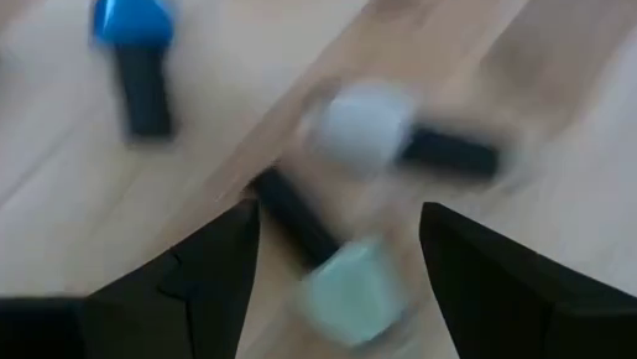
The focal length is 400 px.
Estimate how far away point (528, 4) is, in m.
0.143
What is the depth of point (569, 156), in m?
0.132
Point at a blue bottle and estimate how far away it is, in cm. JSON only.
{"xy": [132, 24], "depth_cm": 12.2}
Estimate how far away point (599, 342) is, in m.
0.050
